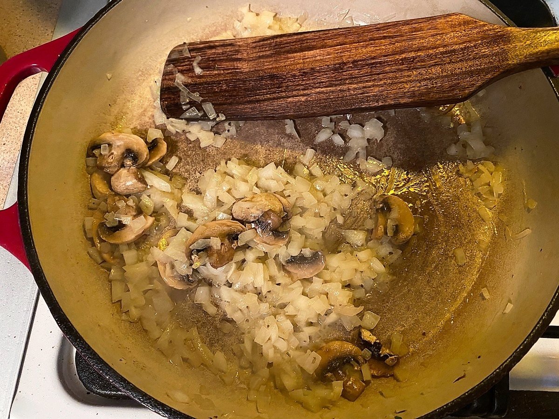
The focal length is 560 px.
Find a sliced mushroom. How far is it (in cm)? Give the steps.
Pixel: (340, 366)
Edges: (329, 341), (357, 397)
Size in the image = √((357 - 329)² + (397 - 341)²) = 63 px
Actual size ≈ 3.5 cm
Depth = focal length · actual size / size in the image = 560 · 3.5 / 63 = 31.1 cm
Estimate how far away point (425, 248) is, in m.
0.34
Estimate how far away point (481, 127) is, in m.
0.36
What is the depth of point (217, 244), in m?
0.32
